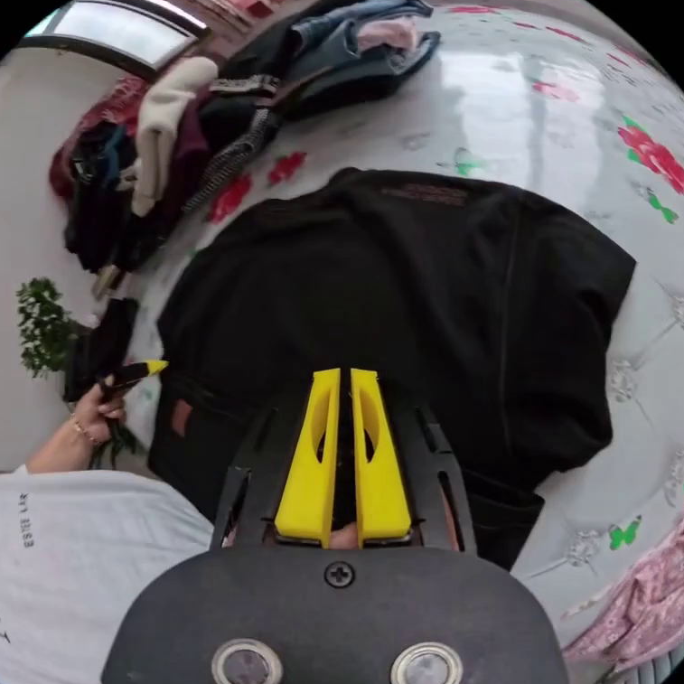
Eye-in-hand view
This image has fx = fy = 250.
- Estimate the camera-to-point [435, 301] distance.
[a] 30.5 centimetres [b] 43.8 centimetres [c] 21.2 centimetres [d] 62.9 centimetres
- c
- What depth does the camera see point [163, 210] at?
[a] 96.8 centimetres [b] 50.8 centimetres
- b
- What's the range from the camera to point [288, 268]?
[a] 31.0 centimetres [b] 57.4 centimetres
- a
